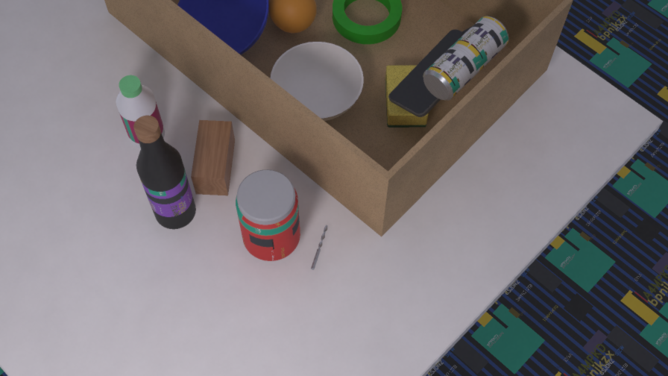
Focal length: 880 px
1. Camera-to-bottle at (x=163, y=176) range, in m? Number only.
1.13
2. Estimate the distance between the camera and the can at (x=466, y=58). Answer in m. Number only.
1.21
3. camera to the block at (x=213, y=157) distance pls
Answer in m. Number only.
1.26
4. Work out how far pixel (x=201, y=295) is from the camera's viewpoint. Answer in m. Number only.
1.21
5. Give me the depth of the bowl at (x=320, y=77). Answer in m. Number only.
1.38
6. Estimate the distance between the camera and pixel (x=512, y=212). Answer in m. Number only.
1.28
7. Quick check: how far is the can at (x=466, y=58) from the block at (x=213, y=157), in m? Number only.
0.38
